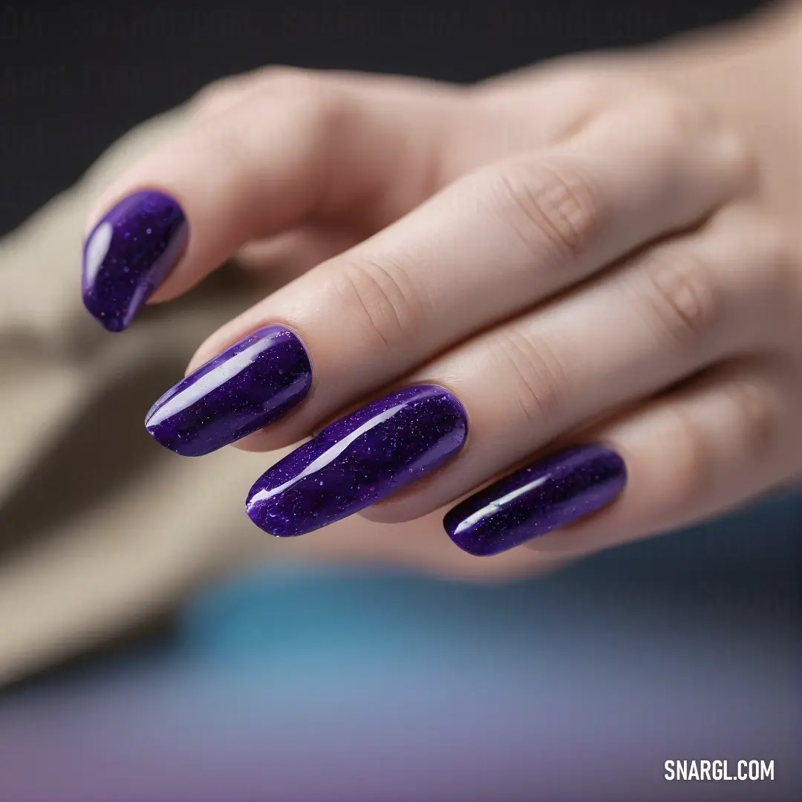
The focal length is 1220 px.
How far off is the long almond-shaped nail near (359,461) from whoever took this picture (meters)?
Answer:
0.123 meters
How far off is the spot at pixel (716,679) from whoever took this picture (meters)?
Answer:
0.171 meters
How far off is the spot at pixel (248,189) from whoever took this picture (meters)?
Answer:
0.136 meters
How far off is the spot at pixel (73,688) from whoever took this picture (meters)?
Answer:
0.165 meters
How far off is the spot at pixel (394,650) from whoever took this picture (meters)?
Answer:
0.177 meters
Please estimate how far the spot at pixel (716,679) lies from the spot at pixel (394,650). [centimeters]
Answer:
4.6 centimeters
